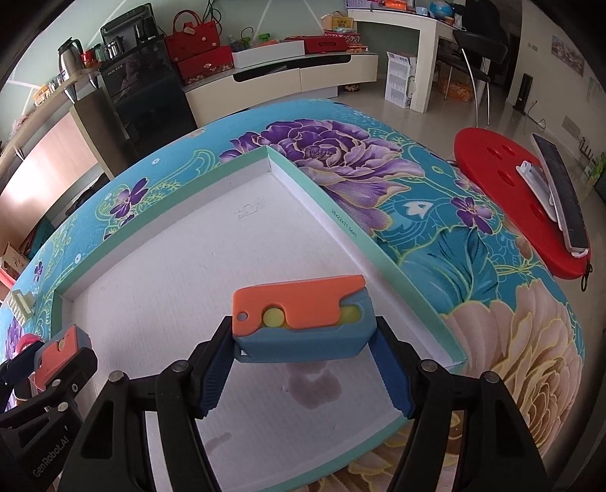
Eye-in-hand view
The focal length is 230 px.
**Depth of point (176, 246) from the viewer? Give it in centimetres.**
18.5 centimetres

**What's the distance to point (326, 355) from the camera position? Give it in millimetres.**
109 millimetres

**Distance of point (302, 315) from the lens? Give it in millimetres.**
103 millimetres

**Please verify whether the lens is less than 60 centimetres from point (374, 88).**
Nope

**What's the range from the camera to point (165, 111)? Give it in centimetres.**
80.8 centimetres

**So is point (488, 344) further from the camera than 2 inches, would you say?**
Yep

